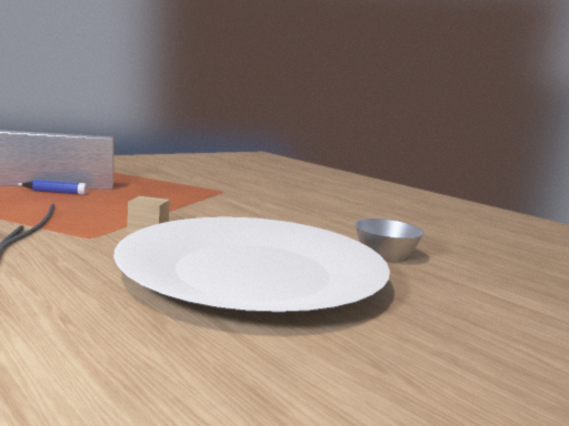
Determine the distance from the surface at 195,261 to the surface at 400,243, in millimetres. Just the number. 216
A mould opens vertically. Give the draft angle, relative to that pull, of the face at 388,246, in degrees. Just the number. 21
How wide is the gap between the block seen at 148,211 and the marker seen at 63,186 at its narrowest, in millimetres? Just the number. 158
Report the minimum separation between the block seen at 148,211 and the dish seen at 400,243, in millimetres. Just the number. 217
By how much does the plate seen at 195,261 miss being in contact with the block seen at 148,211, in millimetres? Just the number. 18
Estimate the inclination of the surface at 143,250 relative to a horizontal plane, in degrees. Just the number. 19
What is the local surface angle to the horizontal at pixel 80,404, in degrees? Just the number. 0
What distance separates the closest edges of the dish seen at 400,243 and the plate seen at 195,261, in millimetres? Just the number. 11
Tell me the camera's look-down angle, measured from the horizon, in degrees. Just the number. 14
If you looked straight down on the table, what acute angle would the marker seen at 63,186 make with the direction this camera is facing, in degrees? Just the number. 86
